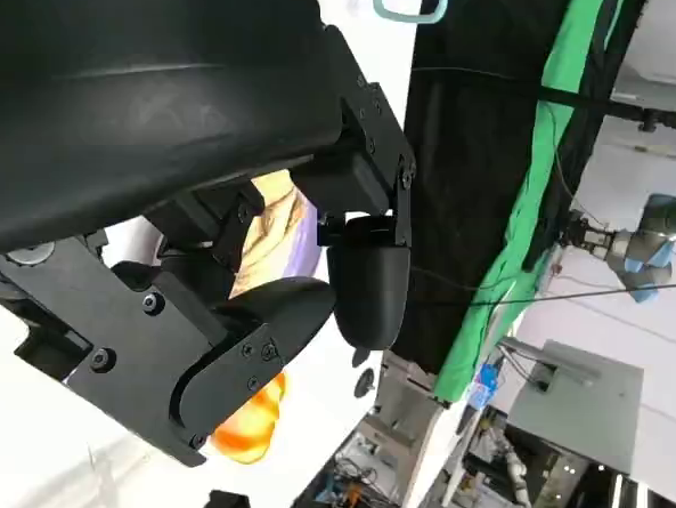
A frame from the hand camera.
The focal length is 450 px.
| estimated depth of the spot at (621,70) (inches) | 55.6 |
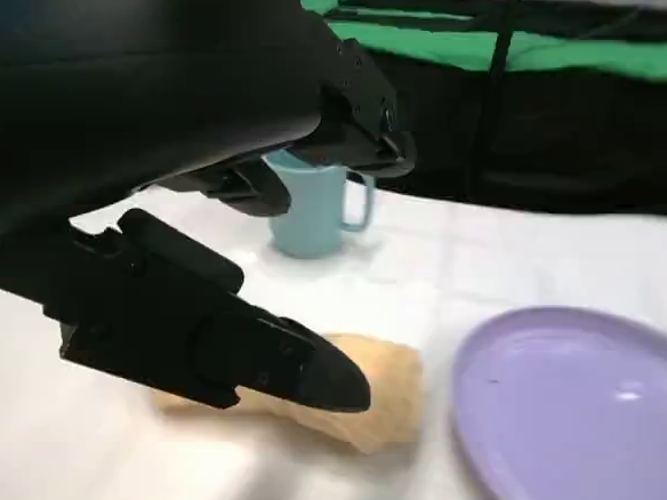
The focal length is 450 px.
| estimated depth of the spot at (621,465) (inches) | 10.5 |
